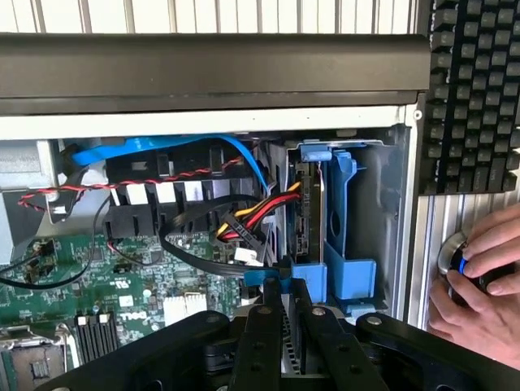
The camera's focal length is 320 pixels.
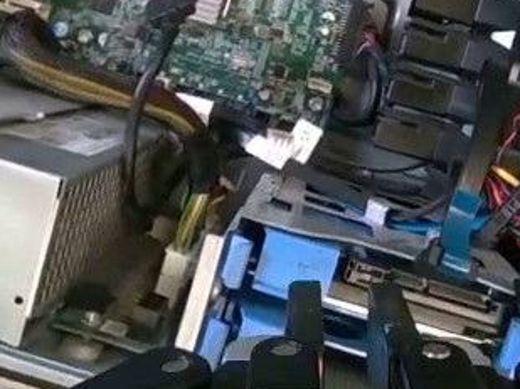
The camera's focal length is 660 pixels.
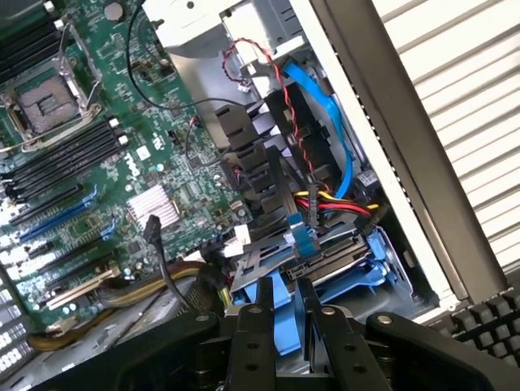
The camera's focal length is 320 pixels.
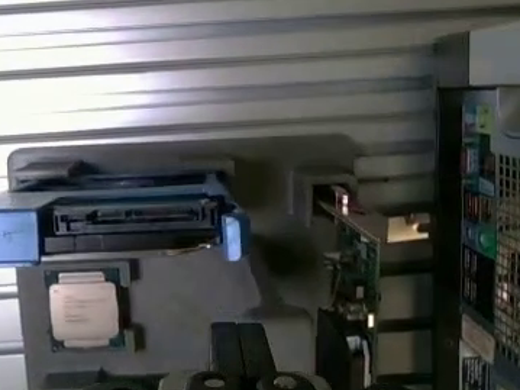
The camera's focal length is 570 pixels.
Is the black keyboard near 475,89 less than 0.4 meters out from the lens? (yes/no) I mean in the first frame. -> yes
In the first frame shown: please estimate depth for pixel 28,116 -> about 0.151 meters
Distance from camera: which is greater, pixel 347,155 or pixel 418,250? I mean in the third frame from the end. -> pixel 347,155
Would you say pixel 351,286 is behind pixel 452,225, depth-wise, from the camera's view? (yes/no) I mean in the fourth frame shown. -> no
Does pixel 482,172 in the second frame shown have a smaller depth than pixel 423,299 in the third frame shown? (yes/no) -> yes
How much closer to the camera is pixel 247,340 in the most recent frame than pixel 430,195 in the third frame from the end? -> 0.149 meters
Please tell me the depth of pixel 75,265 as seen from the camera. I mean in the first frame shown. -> about 0.321 meters
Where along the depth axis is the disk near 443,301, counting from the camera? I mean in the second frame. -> about 0.240 meters
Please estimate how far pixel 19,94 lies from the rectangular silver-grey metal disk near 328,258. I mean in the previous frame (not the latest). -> about 0.378 meters
